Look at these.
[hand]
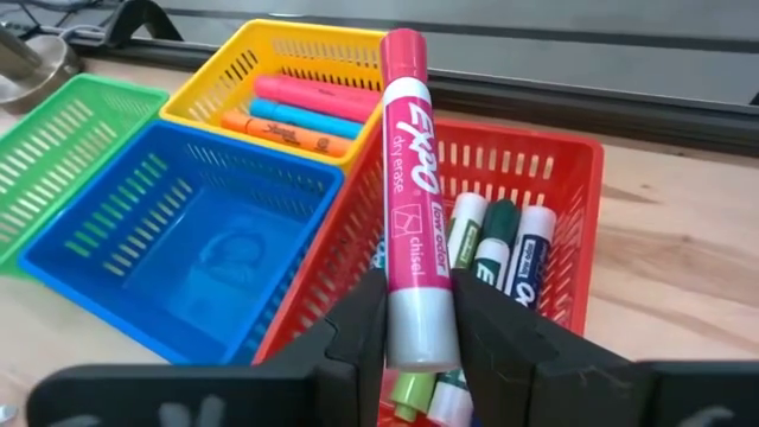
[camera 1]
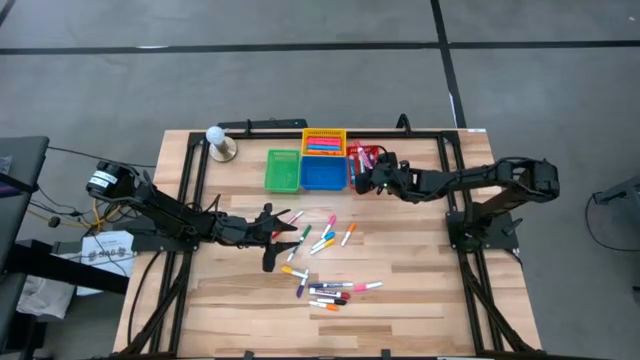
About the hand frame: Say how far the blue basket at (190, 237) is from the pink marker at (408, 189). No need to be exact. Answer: about 21 cm
